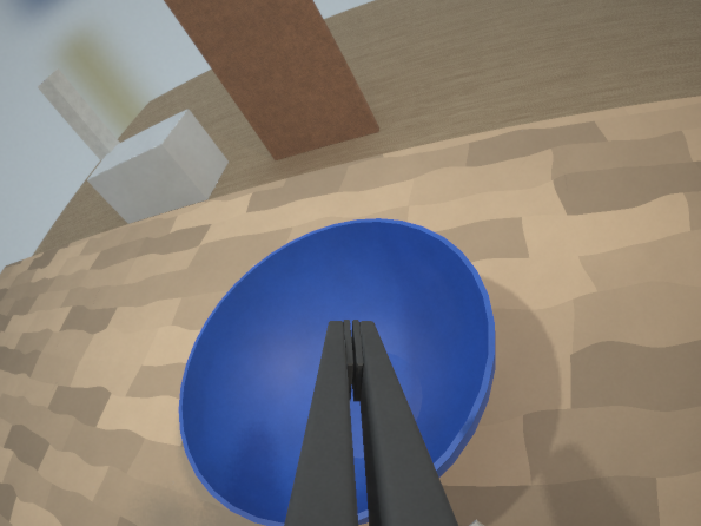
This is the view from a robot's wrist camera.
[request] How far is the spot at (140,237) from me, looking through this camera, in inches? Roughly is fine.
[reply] 24 in.
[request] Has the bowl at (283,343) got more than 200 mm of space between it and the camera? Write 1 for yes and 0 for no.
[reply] 1
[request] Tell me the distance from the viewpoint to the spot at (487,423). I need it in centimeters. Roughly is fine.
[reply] 25 cm.
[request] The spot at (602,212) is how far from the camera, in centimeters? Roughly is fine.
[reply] 30 cm.
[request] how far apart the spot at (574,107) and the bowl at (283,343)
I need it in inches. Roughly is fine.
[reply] 75 in.
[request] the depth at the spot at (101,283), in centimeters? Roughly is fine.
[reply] 57 cm.
